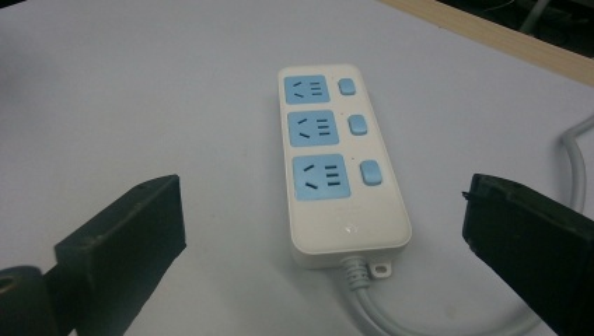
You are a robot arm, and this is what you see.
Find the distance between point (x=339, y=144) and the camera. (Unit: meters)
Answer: 0.211
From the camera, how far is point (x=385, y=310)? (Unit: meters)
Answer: 0.176
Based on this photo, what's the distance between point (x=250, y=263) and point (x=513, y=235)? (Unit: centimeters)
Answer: 14.9
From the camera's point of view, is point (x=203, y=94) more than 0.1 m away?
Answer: Yep
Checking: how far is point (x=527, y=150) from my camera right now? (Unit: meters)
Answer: 0.245
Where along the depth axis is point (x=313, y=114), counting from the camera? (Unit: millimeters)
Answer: 227
